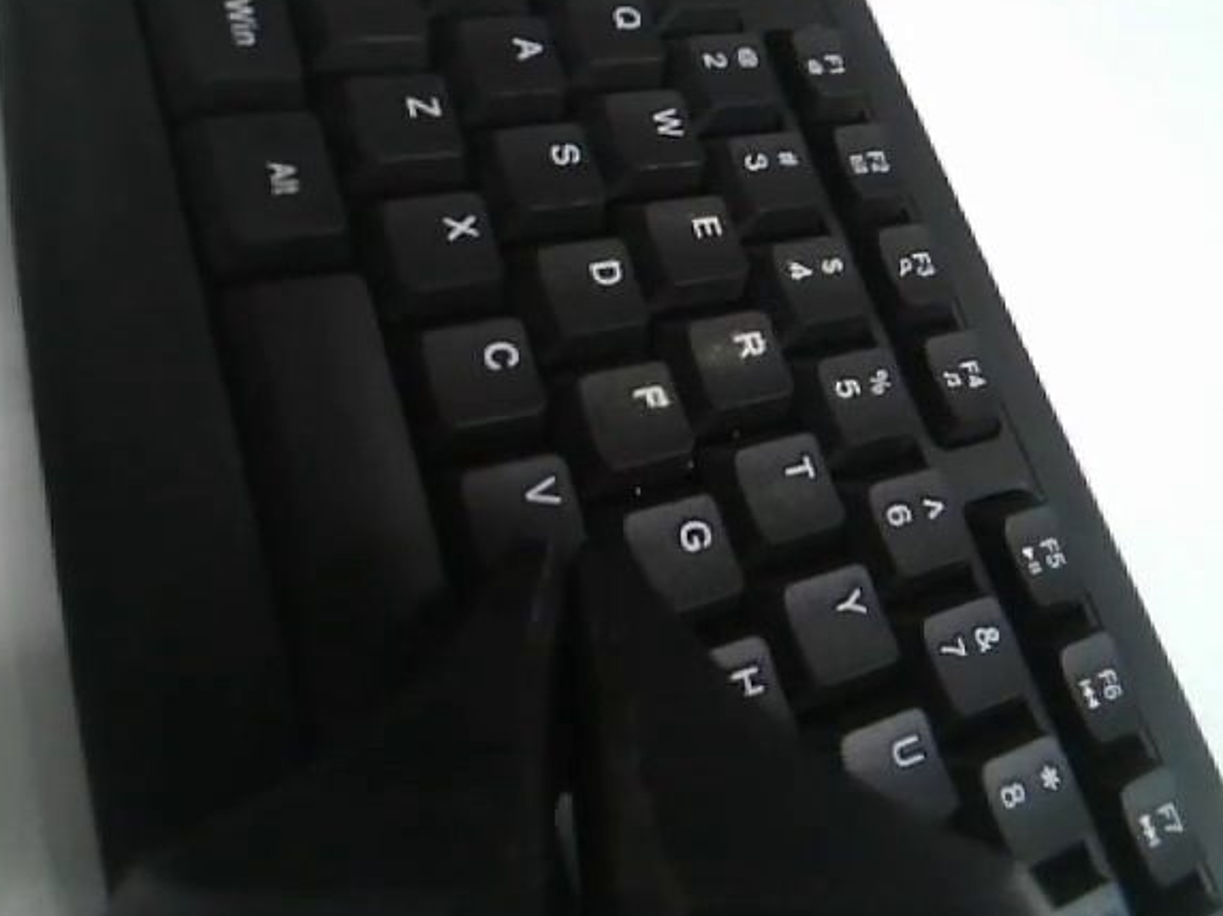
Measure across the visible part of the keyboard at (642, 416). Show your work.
Actual span ≈ 14.8 cm
Edges: (37, 416), (1053, 416)
Span in pixels = 1053 - 37 = 1016 px
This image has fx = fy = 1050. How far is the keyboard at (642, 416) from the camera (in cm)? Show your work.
Depth = focal length * actual span / span in pixels = 1050 * 14.8 / 1016 = 15.3 cm
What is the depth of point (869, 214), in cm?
17.0
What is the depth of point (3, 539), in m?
0.122
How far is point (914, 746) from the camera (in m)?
0.135
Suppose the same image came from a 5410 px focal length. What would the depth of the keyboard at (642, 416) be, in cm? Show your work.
Depth = focal length * actual span / span in pixels = 5410 * 14.8 / 1016 = 78.8 cm
